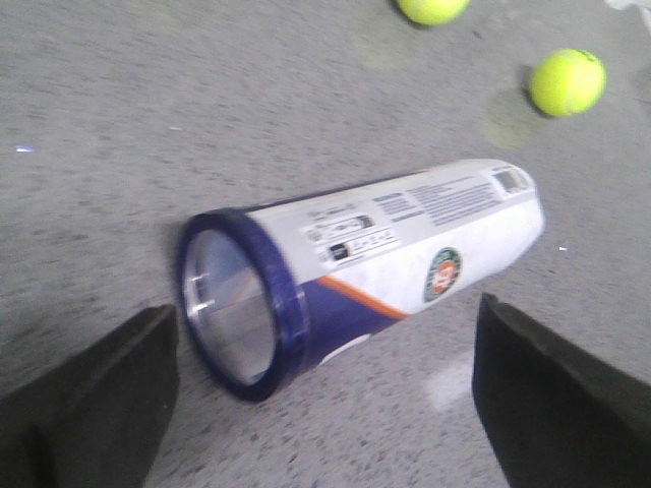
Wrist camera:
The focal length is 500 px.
Looking through the camera, the point at <291, 260> is about 18.0 cm away.
The z-distance from the camera to the point at <391, 417> is 26.8 cm.
Of the point at <623, 188> and the point at <14, 116>, the camera is farther from the point at <623, 188>.
From the viewpoint, the point at <382, 23> is farther than the point at <306, 387> by approximately 18.2 cm.
The distance from the camera to the point at <176, 341> comes out to 10.7 cm.
